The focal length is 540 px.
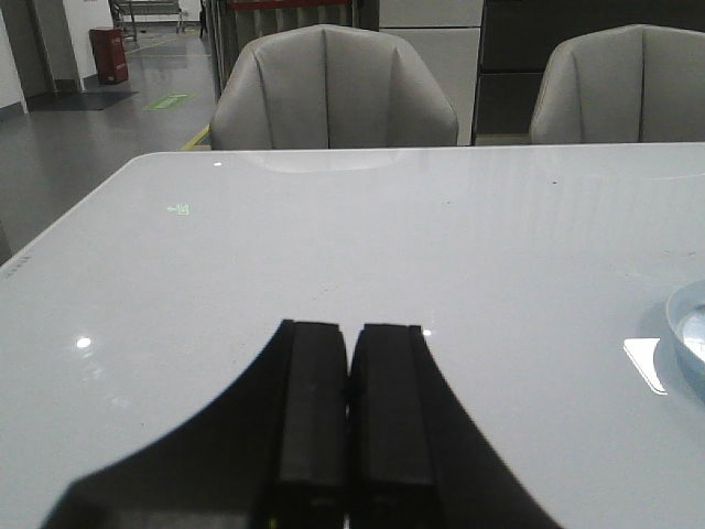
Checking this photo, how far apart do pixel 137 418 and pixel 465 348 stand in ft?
0.765

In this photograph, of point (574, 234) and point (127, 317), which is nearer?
point (127, 317)

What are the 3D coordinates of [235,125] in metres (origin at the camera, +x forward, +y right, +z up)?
(1.062, -0.232, 0.225)

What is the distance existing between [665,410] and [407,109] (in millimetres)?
866

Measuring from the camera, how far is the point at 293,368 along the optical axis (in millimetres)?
97

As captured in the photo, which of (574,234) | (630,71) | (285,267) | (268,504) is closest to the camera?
(268,504)

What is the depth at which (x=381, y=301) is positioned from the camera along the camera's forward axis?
1.543 feet

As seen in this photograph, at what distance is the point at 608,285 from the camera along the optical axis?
1.603 feet

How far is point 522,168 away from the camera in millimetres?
805

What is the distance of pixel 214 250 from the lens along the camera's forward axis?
1.866 feet

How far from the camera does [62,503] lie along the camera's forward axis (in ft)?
0.199

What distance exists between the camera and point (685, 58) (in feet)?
3.408

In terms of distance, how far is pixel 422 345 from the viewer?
0.107 metres

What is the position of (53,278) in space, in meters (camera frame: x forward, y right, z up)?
(0.519, -0.286, -0.036)

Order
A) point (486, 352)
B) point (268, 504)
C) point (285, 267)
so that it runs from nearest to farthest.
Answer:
1. point (268, 504)
2. point (486, 352)
3. point (285, 267)

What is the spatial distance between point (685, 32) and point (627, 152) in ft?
1.211

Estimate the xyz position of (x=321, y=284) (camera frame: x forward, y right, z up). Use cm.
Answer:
(50.0, -3.0, -4.1)

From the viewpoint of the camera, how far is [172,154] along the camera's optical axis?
891 millimetres

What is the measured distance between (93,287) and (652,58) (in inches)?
42.09

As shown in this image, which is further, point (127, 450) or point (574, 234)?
point (574, 234)

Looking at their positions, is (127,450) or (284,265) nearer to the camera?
(127,450)

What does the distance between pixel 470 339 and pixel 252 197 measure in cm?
39.0

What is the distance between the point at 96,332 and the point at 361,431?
41.4cm
